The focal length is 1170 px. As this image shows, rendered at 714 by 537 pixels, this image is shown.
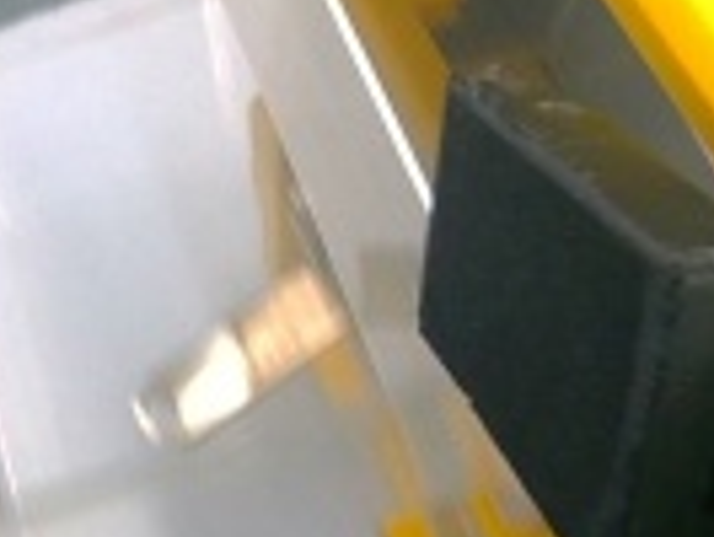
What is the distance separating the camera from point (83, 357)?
41.9 centimetres

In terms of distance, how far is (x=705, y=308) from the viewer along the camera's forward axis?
8.4cm

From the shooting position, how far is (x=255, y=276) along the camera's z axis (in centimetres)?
43.5

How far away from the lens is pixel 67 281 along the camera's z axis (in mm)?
430

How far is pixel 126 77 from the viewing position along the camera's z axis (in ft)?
1.526

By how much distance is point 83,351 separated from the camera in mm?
420

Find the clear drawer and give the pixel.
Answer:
(88, 357)
